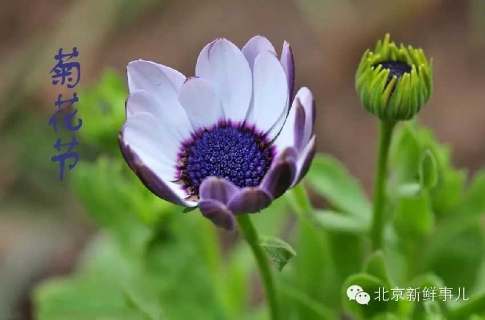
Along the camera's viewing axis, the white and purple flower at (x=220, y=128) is 208 millimeters out.
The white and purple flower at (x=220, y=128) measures 38 millimeters across.
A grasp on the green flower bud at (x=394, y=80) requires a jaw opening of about 15 millimeters.
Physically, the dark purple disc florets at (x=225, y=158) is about 18 millimeters in length.
